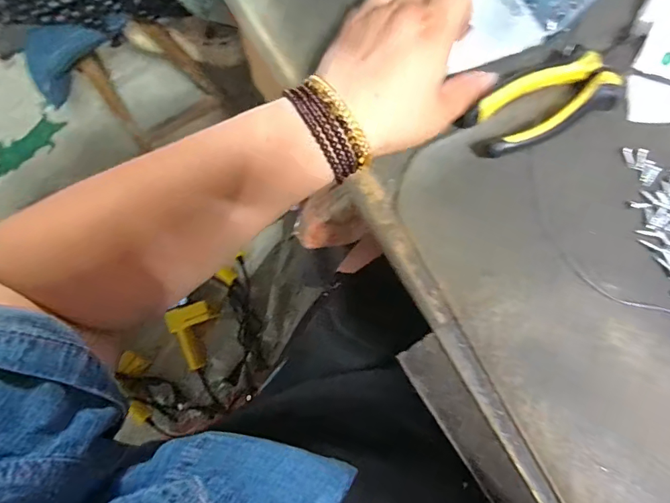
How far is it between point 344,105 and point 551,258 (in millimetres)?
160

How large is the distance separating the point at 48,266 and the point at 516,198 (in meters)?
0.269

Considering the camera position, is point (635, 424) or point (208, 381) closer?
point (635, 424)

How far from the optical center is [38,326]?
0.228 m

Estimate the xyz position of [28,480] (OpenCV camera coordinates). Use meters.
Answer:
(-0.114, 0.087, 0.187)

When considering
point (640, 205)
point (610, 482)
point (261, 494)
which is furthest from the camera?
point (640, 205)

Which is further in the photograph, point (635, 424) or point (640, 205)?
point (640, 205)

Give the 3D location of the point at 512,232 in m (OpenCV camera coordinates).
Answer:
(0.117, -0.013, 0.278)

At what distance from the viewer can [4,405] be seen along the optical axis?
0.683 feet

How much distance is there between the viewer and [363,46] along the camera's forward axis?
0.836 ft

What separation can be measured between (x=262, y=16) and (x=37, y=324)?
25.2cm

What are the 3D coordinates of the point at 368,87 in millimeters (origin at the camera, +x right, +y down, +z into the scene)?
(20, -89, 242)

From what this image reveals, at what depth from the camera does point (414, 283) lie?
0.283 metres

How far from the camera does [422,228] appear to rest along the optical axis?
28.9 cm

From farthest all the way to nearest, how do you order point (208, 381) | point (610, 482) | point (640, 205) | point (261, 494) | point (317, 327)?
point (208, 381) → point (317, 327) → point (640, 205) → point (610, 482) → point (261, 494)

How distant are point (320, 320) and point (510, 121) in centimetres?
30.0

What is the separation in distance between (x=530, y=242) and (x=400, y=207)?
0.088 meters

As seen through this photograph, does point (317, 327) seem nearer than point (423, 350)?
No

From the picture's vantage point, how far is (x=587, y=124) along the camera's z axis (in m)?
0.281

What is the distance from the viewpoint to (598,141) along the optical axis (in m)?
0.279

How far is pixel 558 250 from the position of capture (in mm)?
270

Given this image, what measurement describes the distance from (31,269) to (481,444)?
0.270 metres

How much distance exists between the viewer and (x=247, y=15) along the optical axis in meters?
0.344
